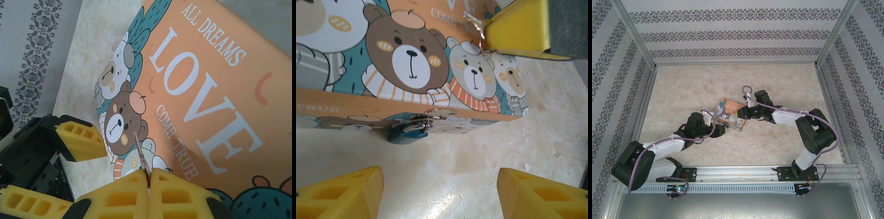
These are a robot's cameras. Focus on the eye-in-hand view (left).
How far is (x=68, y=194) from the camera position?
387 millimetres

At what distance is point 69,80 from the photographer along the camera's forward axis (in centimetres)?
49.7

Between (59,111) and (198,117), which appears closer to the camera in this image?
(198,117)

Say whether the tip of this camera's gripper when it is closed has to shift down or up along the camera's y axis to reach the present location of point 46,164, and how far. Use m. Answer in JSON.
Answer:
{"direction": "down", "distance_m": 0.027}

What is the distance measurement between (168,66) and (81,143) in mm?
140

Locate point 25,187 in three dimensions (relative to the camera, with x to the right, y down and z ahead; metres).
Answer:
(-0.124, 0.078, 0.182)

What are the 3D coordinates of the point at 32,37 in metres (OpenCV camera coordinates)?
(-0.347, -0.225, 0.541)

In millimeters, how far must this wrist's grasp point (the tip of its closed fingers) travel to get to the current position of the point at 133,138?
36

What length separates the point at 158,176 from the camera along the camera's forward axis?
82mm

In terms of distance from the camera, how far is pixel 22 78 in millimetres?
570

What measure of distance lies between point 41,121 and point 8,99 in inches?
2.09

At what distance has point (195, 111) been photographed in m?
0.089

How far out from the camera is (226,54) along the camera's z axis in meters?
0.081

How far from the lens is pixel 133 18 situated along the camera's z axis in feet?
0.937

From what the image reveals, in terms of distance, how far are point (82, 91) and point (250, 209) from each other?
1.322 feet

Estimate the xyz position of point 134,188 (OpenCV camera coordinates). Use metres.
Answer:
(-0.005, 0.031, 0.071)

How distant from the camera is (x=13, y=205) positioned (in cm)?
14.0

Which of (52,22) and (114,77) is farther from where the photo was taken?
(52,22)

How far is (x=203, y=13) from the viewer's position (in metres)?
0.093

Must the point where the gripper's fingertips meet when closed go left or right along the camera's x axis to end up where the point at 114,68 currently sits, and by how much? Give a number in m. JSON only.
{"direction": "left", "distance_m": 0.029}

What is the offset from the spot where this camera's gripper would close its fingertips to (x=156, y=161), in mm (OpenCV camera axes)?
(5, -6, 12)

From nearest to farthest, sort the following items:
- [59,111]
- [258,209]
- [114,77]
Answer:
1. [258,209]
2. [114,77]
3. [59,111]

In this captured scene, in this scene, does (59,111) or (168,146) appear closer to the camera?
(168,146)

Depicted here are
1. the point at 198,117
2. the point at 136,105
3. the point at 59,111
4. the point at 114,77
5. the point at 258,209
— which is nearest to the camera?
the point at 258,209

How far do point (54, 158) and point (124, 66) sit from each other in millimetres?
163

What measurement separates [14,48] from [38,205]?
0.559 metres
